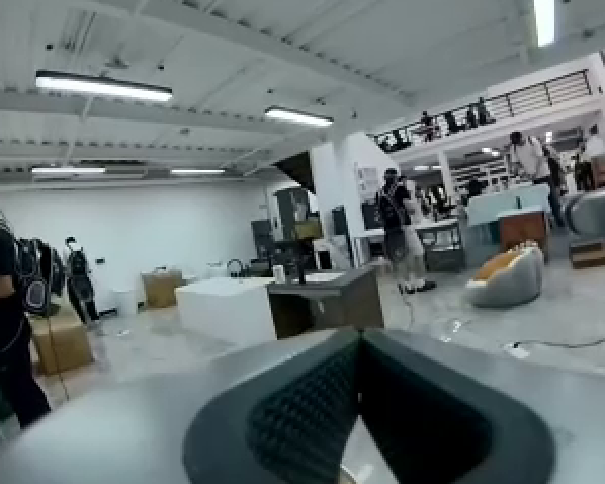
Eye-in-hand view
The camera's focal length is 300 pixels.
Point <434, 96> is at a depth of 416 cm.
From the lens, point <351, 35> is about 256 cm away.
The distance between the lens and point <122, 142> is 477 cm.
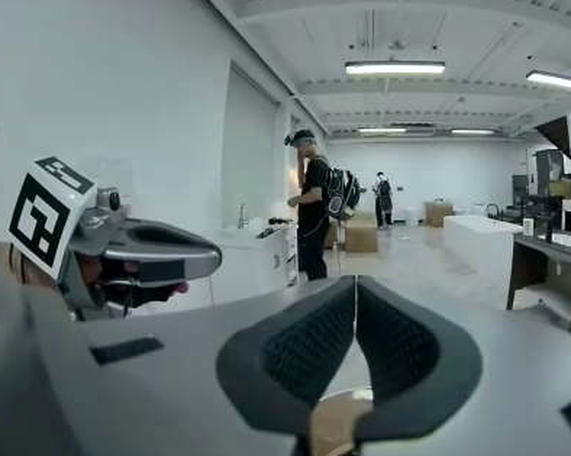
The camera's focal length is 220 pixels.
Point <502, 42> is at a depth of 106 cm.
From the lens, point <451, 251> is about 320 cm away.
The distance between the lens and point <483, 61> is 153 cm.
